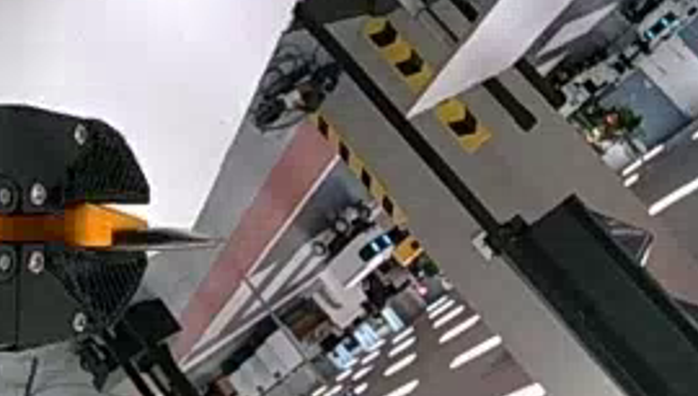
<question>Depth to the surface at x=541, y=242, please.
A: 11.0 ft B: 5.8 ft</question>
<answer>B</answer>
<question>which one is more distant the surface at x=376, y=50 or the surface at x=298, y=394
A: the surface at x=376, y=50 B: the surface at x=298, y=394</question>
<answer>B</answer>
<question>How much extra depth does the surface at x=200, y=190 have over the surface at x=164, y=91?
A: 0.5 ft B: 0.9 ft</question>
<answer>B</answer>
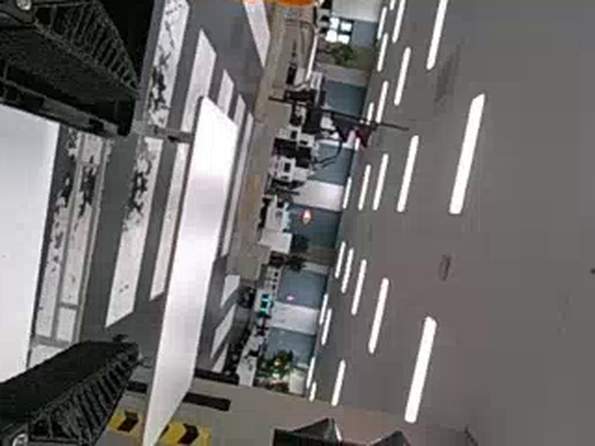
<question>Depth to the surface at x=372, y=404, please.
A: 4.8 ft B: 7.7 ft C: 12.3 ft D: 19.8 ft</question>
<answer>D</answer>
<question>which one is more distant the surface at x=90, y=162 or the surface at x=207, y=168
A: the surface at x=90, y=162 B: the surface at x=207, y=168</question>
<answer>A</answer>
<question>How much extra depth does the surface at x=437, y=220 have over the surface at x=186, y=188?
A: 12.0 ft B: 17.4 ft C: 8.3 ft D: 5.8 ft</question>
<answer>A</answer>
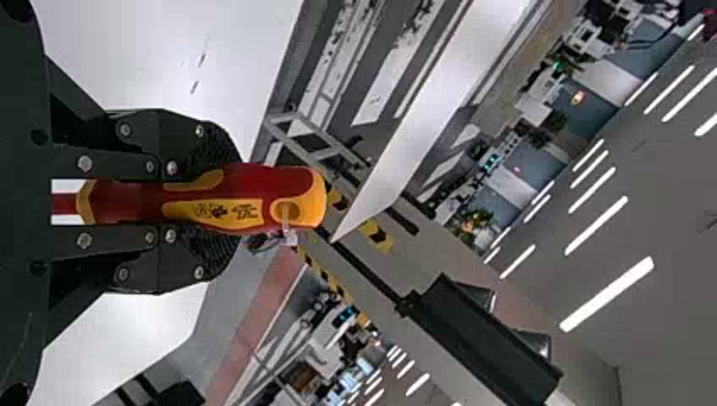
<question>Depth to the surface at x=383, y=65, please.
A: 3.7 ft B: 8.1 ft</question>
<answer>B</answer>
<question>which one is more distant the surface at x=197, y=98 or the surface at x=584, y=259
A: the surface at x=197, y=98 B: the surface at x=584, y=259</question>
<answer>B</answer>
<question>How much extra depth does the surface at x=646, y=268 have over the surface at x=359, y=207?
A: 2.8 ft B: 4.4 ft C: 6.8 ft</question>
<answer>C</answer>
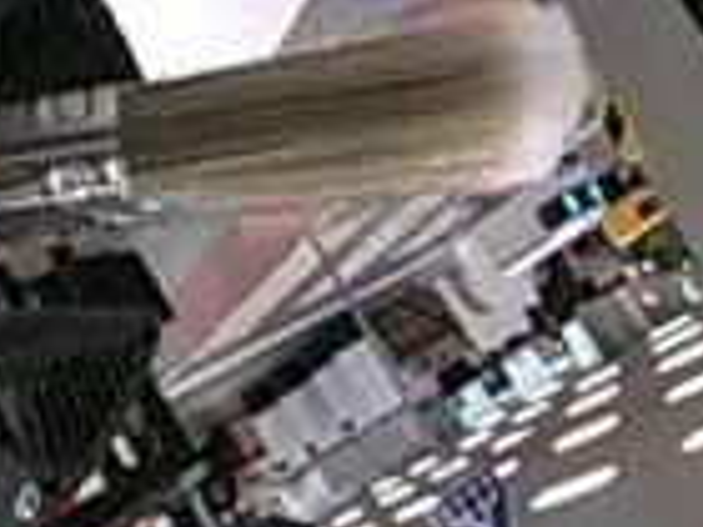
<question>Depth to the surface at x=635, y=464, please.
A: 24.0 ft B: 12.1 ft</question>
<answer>A</answer>
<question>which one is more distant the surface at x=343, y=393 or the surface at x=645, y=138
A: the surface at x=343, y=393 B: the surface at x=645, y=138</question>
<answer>A</answer>
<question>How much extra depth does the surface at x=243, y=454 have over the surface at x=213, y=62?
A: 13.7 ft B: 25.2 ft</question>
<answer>B</answer>
